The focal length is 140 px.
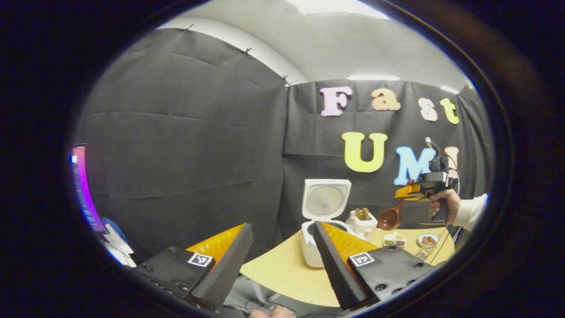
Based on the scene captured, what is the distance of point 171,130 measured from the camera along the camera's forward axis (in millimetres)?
517

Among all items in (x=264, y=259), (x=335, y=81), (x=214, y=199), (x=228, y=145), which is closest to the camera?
(x=264, y=259)

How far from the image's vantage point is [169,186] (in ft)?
1.693

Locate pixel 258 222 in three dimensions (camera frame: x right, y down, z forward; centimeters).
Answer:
(-20.8, 57.4, 104.6)

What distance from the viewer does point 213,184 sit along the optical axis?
2.450ft

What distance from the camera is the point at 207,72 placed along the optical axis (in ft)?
2.009

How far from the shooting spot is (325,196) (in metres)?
0.725

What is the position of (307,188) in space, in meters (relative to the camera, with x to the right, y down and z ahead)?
(0.123, 0.160, 0.699)

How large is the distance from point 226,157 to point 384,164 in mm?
1120

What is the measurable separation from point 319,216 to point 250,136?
76.5cm

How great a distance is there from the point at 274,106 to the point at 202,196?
102.4 cm

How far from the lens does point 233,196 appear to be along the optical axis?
868 millimetres

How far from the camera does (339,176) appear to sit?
1.056 meters

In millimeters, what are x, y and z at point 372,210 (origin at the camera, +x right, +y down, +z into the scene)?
(700, 446, 883)

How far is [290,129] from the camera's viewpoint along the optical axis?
52.12 inches

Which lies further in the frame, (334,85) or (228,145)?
(334,85)

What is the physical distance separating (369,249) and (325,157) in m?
1.102

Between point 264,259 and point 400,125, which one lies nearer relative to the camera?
point 264,259

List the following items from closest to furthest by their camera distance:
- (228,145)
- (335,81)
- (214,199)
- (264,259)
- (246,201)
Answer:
(264,259) < (214,199) < (228,145) < (246,201) < (335,81)

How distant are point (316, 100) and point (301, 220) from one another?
1.308 metres

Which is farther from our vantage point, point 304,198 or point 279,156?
point 279,156

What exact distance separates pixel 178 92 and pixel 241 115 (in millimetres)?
480

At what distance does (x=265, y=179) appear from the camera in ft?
3.686
